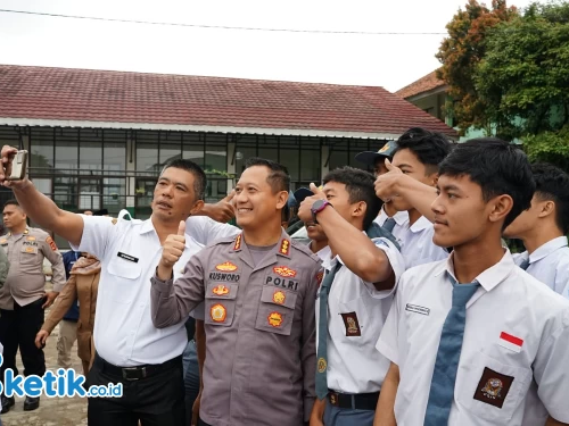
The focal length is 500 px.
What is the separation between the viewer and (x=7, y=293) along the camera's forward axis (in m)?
4.41

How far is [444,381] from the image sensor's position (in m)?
1.47

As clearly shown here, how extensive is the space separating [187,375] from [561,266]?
6.57 feet

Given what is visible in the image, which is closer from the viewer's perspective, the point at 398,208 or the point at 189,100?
the point at 398,208

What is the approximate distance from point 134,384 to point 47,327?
1905mm

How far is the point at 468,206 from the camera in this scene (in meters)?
1.52

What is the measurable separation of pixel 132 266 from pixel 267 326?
0.81 meters

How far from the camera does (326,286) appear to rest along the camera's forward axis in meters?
2.05

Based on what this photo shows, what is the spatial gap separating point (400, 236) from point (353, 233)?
0.92 meters

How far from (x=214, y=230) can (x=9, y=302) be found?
255cm

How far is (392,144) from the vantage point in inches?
102

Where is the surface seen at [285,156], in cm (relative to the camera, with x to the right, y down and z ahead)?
(1, -141, 1248)

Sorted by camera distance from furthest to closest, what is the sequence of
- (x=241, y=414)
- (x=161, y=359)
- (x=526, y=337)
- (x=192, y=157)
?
(x=192, y=157) → (x=161, y=359) → (x=241, y=414) → (x=526, y=337)

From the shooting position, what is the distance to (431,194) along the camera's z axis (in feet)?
6.38

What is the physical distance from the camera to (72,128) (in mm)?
11149

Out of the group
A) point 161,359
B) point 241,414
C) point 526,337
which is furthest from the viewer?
point 161,359

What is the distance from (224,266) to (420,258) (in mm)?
972

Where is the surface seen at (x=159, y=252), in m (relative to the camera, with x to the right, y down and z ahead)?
(-0.62, 0.20, 2.50)

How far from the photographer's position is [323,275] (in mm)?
2216

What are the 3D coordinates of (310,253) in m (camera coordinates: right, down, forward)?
(0.11, 0.18, 2.26)

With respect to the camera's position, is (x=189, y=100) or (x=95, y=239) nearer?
(x=95, y=239)

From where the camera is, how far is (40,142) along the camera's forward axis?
1110 centimetres

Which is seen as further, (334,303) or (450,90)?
(450,90)
